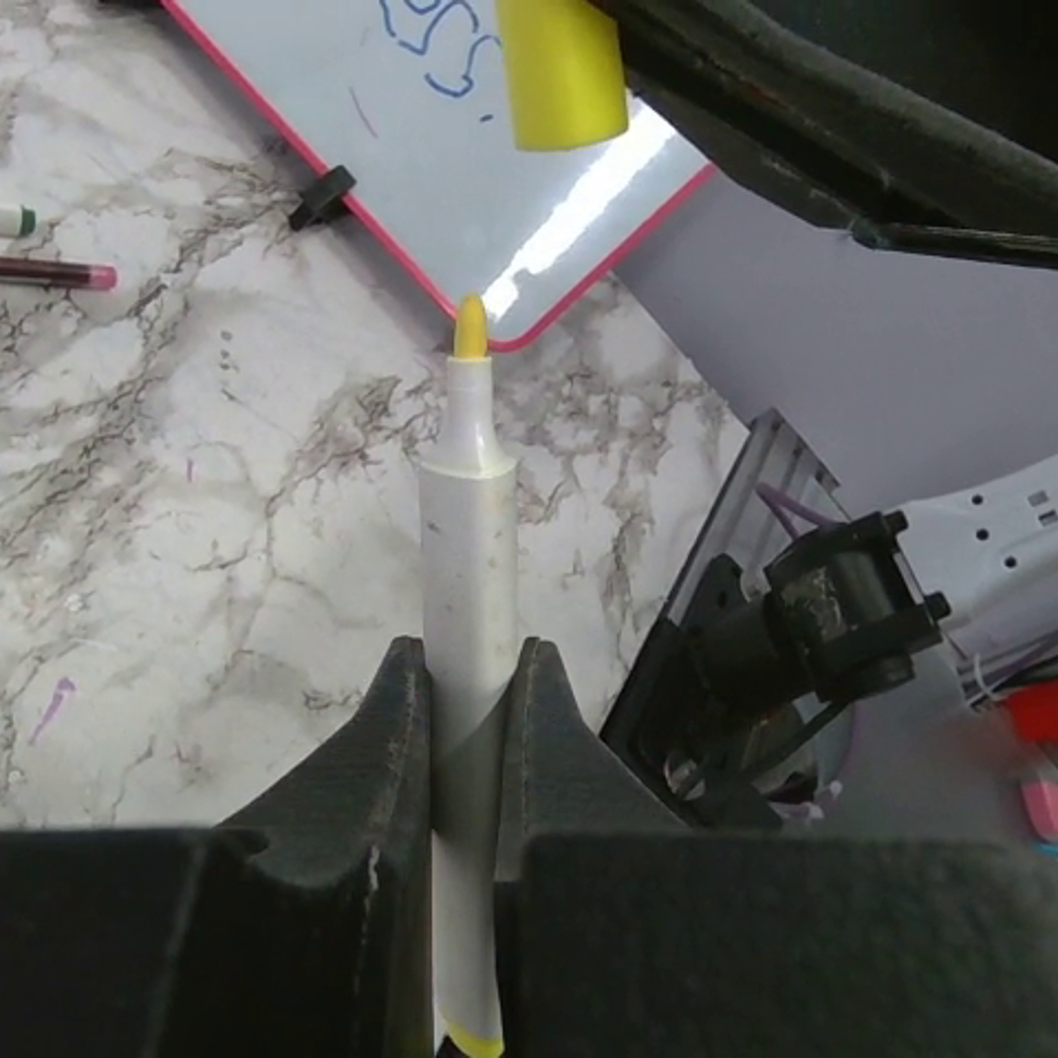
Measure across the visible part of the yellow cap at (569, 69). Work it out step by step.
Physical size ≈ 1.2 cm
Opposite edges: (507, 78), (621, 63)
Apparent size = √((621 - 507)² + (78 - 63)²) = 115 px
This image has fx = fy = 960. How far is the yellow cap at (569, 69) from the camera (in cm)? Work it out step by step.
Depth = focal length · physical size / apparent size = 960 · 1.2 / 115 = 10.0 cm
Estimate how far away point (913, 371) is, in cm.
74.9
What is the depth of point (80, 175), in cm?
44.5
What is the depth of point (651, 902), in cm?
3.3
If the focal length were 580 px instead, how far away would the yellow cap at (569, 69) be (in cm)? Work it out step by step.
Depth = focal length · physical size / apparent size = 580 · 1.2 / 115 = 6.1 cm
